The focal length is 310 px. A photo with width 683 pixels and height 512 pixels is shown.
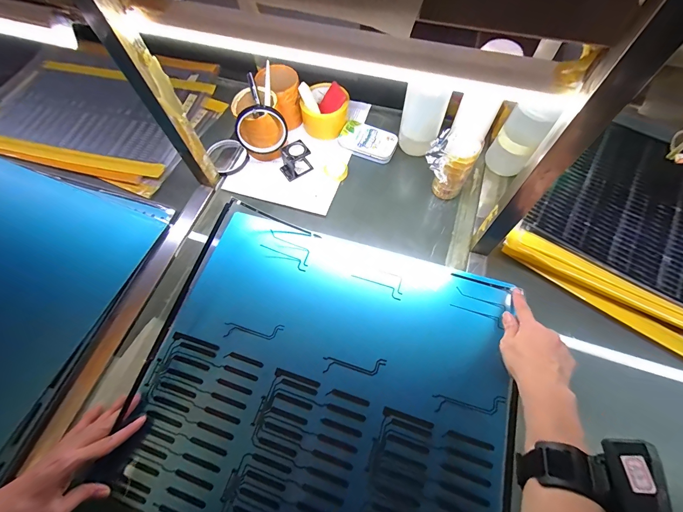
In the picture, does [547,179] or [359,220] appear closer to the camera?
[547,179]

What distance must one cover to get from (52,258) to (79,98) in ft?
1.347

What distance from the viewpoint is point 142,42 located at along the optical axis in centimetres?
38.5

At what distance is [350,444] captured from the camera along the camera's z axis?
16.08 inches

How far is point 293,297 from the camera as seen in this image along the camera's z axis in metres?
0.500

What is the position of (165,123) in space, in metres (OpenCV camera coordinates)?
(-0.266, -0.201, 0.470)

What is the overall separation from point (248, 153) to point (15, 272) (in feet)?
2.137

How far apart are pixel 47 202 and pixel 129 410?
0.561 meters

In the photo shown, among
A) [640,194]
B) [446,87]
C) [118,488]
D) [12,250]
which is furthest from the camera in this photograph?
[12,250]

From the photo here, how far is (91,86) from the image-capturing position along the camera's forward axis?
804 millimetres

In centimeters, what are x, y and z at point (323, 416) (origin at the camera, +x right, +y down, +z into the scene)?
(-2.4, 21.9, 42.4)

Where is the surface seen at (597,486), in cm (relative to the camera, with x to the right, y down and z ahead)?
(21.8, 19.6, 26.4)

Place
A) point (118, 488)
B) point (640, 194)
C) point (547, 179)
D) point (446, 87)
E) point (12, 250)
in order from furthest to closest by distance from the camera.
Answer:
1. point (12, 250)
2. point (640, 194)
3. point (446, 87)
4. point (118, 488)
5. point (547, 179)

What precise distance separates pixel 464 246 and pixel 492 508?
35.4 cm

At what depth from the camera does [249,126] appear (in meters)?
0.557

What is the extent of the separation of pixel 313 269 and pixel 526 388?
332mm

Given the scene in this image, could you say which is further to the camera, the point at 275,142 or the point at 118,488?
the point at 275,142

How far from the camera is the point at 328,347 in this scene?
1.514 feet

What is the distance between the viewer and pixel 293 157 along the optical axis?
0.565 metres

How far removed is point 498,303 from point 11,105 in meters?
1.211

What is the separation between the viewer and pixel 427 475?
386mm

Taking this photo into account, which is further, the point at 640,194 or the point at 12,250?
the point at 12,250

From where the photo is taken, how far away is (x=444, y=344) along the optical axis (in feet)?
1.494
